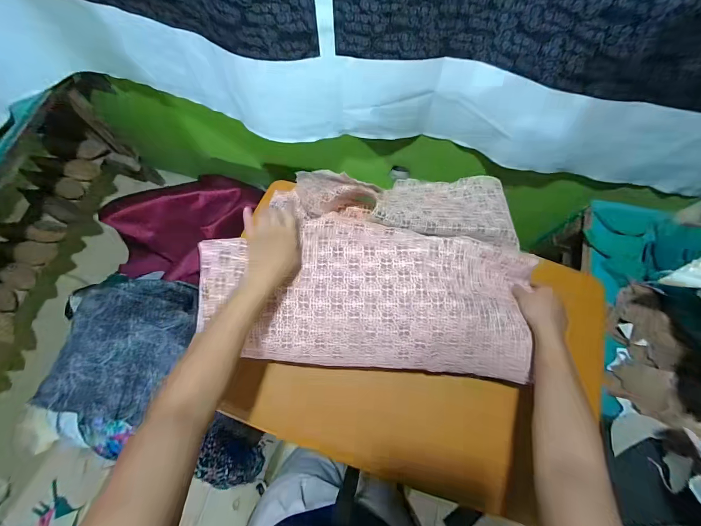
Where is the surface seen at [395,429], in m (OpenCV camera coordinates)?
(0.114, 0.424, 0.816)

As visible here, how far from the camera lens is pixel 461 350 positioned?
1.623 ft

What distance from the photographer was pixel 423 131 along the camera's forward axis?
2.716 feet

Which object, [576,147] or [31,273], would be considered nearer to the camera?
[576,147]

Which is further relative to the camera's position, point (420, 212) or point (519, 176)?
point (519, 176)

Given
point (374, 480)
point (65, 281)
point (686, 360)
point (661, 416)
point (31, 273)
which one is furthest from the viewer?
point (65, 281)

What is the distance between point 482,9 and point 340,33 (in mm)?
245

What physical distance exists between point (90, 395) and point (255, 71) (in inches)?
31.09

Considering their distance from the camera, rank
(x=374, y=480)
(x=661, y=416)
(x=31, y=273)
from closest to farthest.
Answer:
(x=374, y=480)
(x=661, y=416)
(x=31, y=273)

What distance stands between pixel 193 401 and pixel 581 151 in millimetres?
1006

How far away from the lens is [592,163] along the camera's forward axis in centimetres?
84.4

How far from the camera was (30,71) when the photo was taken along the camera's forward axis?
2.866ft

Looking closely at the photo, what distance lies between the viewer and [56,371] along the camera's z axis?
0.724 metres

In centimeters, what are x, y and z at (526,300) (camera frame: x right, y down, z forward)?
(29.6, 6.3, 53.5)

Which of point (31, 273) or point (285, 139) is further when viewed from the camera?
point (31, 273)

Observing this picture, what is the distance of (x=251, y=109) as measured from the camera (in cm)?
78.1

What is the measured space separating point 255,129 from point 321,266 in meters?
0.509

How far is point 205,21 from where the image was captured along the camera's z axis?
0.602 meters

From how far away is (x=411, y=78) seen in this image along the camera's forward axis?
27.29 inches

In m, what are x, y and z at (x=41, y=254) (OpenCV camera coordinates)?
(-1.154, -0.031, 1.193)

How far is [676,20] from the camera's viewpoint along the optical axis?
46.3 centimetres

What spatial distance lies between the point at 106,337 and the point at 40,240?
67.6cm

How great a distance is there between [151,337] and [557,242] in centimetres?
118.1
